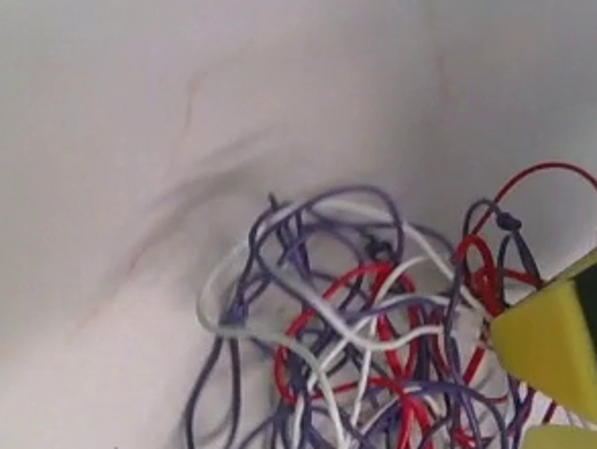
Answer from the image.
### how far away is point [339, 131] from the camera in this shot
approx. 26.8 centimeters

### If you stretched a string from point [339, 131] straight to point [200, 137], how long would it be?
approx. 5.2 centimeters

### How far from the camera would you say point [23, 127] is?
approx. 21.1 centimeters

### I want to know how far point [200, 137] is from the camera.
approx. 24.0 centimeters

### What's the distance to point [23, 139] from the camera position?
approx. 21.0 centimeters

### What's the depth of point [485, 94] in this frame?
approx. 31.0 centimeters

### Tell me how far it is between point [23, 127] and point [233, 66].
approx. 7.2 centimeters

